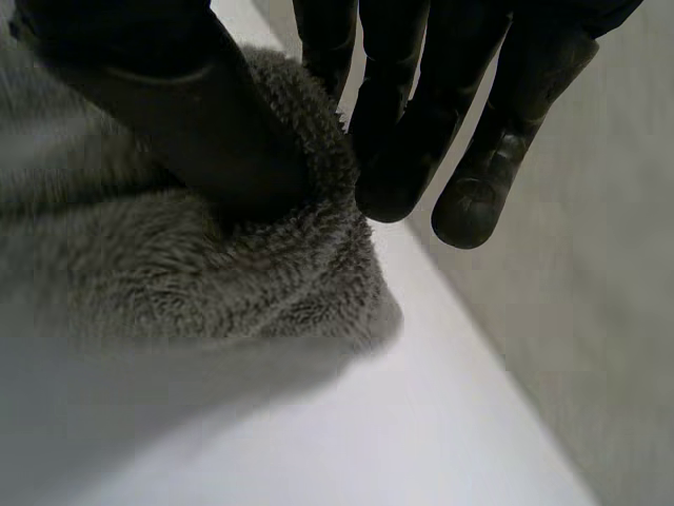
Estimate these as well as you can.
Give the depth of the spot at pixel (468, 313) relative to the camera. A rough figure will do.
606 mm
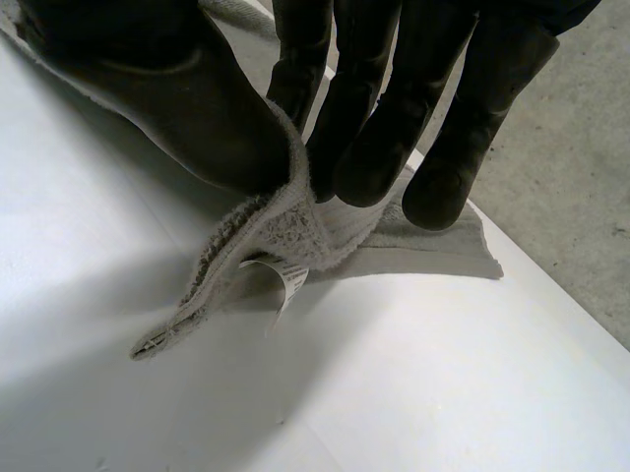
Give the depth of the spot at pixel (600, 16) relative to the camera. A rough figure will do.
499 mm
